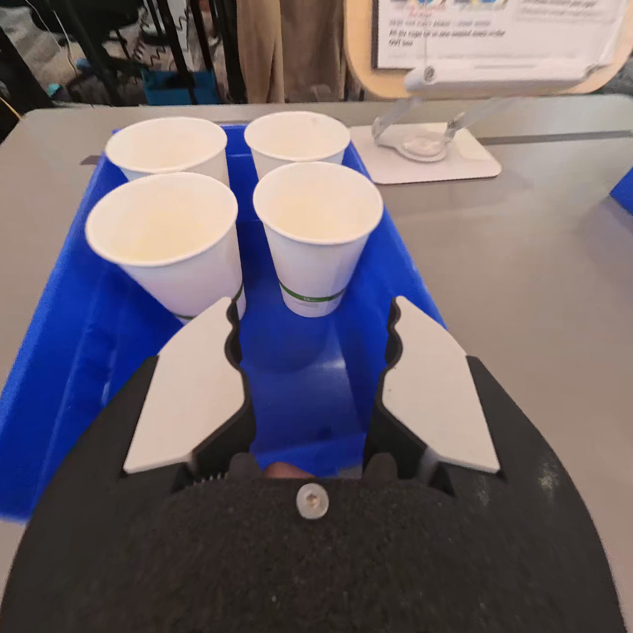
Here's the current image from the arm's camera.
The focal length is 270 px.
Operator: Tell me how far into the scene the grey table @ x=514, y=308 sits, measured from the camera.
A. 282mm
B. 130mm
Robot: A. 282mm
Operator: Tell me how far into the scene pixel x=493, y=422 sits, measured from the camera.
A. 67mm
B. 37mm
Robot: A. 67mm
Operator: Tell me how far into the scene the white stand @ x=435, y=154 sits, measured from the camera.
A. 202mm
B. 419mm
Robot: B. 419mm
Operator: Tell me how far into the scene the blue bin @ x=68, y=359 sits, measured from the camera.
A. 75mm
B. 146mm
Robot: B. 146mm
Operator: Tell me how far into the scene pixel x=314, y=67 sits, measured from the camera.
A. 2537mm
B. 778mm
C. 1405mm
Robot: C. 1405mm
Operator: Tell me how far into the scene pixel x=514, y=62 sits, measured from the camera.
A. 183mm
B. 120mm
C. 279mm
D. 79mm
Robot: C. 279mm
